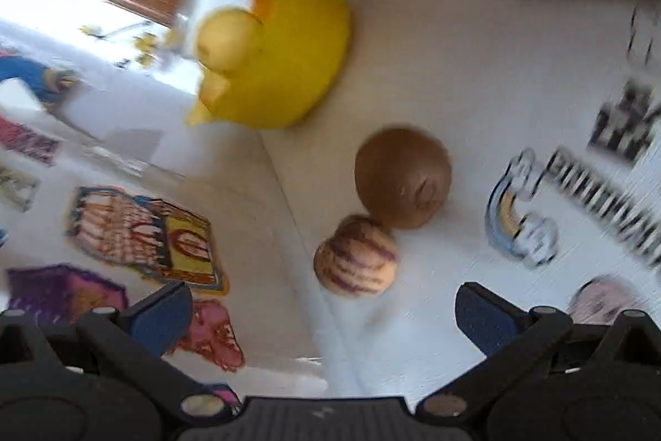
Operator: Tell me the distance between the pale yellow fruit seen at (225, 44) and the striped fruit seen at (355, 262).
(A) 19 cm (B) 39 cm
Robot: (A)
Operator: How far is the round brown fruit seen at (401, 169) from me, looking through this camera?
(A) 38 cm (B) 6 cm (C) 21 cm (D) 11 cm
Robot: (C)
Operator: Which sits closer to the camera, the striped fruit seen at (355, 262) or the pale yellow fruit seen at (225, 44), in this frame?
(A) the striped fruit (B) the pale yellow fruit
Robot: (A)
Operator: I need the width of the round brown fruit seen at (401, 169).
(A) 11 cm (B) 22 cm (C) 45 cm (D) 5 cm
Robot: (D)
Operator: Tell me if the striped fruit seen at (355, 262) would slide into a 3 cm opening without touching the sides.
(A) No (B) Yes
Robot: (A)
